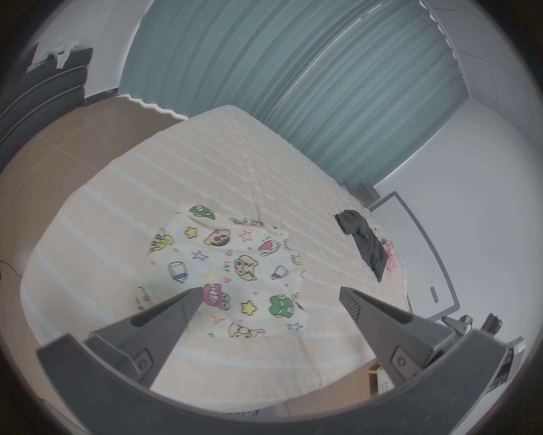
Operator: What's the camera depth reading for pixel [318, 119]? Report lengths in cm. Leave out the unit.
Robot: 124.3
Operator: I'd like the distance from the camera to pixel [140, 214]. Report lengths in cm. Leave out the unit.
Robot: 21.6
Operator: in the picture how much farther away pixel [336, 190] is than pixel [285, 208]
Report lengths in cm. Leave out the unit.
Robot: 70.7
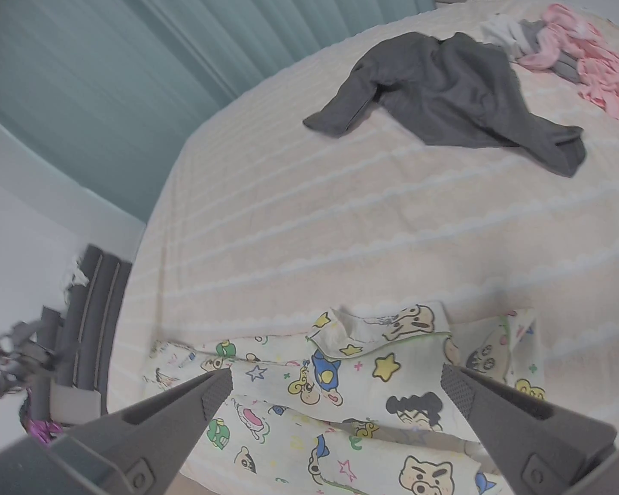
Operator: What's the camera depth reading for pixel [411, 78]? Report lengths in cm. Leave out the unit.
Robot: 28.7
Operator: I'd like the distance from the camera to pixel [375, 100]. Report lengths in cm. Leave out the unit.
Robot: 39.4
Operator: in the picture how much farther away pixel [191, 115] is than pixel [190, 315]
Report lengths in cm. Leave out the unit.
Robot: 90.2
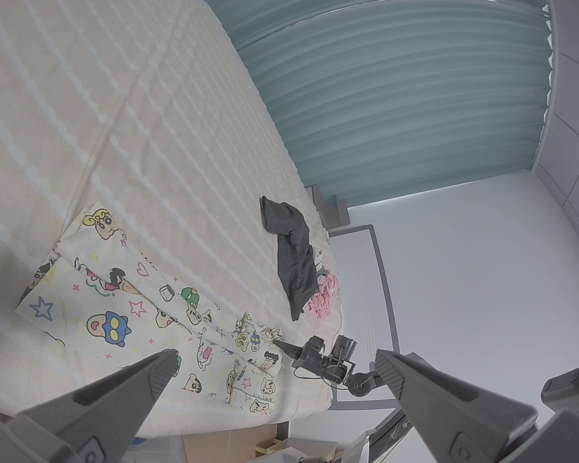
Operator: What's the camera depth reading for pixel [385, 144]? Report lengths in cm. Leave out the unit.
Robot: 160.2
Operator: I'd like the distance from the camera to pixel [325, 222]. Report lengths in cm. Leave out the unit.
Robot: 204.8
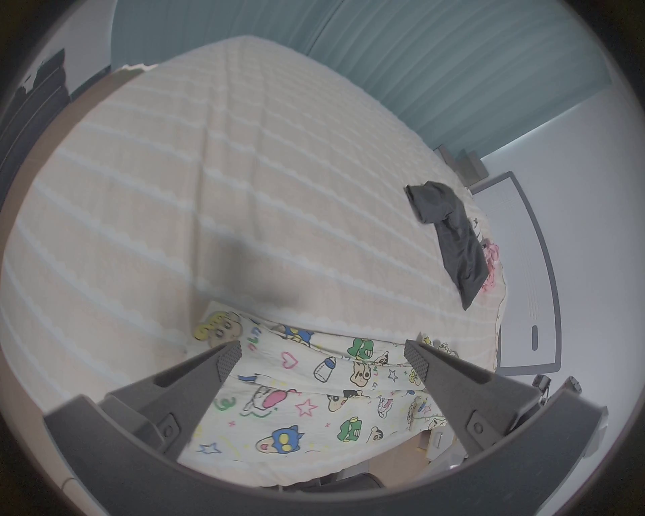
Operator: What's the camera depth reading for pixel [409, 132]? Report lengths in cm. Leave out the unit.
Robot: 81.2
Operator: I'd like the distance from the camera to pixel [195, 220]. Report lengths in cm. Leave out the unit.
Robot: 19.2
